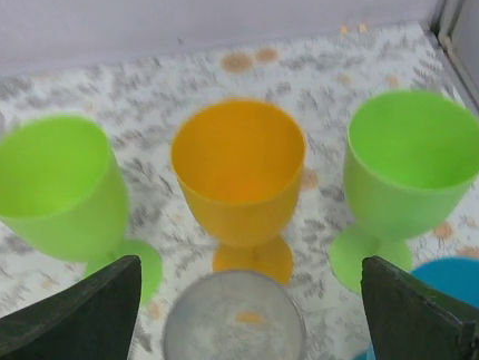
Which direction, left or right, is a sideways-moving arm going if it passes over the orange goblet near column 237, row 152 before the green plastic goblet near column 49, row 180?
Left.
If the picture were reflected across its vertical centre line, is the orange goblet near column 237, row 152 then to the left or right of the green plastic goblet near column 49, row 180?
Left.
